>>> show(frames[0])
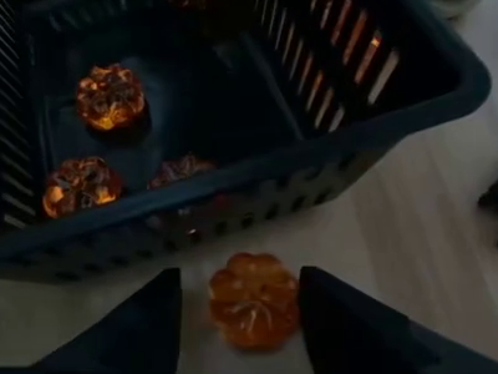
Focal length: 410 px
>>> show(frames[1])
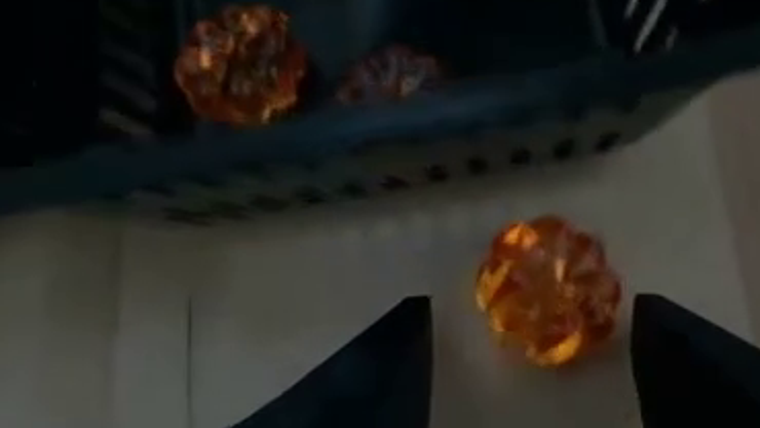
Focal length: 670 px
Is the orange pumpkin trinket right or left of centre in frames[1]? right
